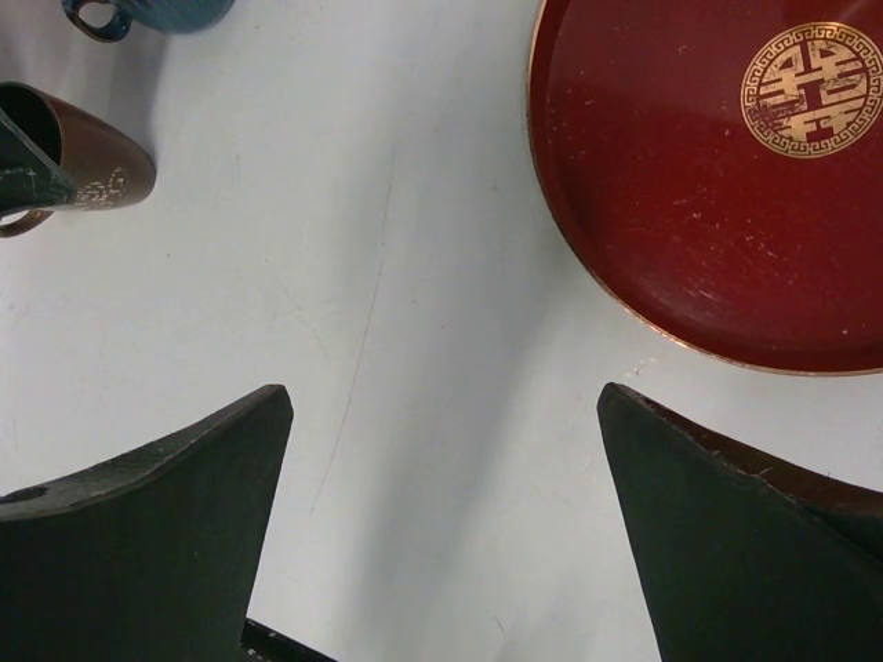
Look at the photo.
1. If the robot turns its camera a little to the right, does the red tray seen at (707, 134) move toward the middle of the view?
Yes.
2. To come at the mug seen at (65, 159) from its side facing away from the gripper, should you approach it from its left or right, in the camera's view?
Left.
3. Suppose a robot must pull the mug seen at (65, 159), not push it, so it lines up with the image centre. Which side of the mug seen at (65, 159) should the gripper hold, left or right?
Right.
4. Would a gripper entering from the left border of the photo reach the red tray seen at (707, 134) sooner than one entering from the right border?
No.
